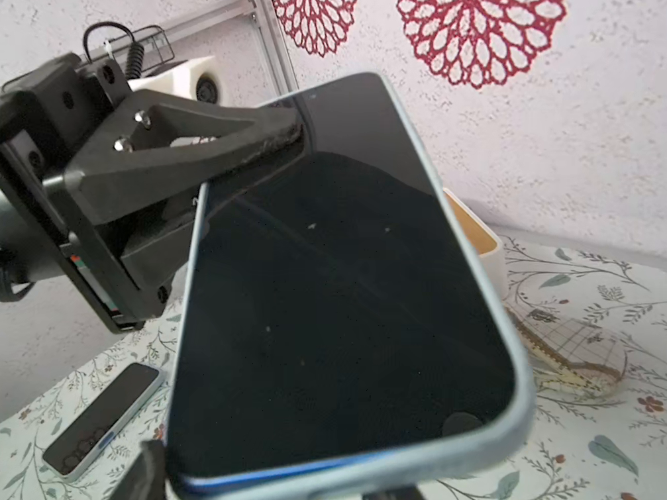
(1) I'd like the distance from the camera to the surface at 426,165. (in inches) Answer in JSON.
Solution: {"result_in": 4.8}
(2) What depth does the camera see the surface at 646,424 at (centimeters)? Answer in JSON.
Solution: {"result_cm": 37.4}
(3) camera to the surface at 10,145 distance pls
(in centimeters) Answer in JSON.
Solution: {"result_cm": 12.9}
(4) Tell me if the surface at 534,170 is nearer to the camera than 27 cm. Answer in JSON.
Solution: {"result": false}
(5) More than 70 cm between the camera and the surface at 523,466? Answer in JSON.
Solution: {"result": false}
